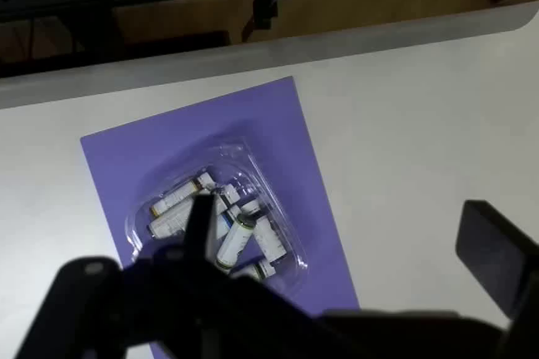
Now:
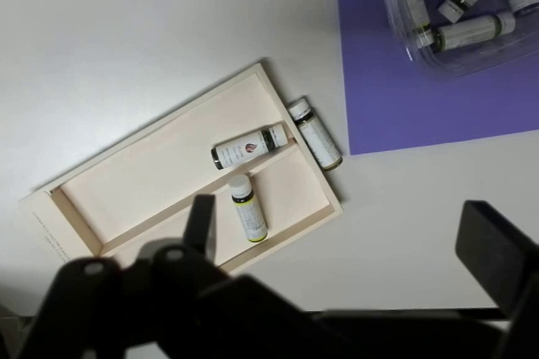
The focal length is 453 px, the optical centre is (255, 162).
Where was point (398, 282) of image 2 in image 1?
out of view
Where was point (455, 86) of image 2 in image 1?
hidden
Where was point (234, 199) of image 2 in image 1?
out of view
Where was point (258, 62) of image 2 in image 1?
hidden
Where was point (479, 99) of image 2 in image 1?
hidden
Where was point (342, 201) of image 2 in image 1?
out of view
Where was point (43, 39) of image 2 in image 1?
out of view
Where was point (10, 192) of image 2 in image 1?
out of view
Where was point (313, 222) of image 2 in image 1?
out of view
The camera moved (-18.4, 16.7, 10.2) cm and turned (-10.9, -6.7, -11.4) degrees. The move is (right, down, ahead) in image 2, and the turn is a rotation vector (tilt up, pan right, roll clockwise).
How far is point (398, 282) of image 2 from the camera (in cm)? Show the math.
Match in image 1: out of view, so can't triangulate
Estimated depth ≈ 53.7 cm
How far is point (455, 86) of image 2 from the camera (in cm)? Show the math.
Match in image 1: hidden, so can't triangulate
Estimated depth ≈ 47.9 cm
